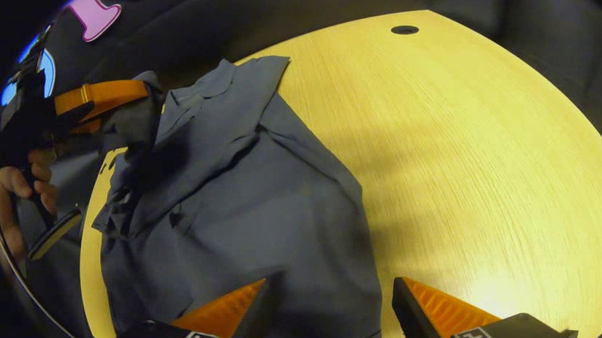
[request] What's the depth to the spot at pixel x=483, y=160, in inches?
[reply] 6.5 in
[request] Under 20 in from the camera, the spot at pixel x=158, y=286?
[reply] yes
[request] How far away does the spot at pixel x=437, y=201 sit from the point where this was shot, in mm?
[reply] 166 mm
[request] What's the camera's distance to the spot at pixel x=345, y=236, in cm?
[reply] 17.8 cm
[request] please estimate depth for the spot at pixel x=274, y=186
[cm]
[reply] 23.6 cm
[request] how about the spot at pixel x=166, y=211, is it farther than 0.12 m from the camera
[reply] yes
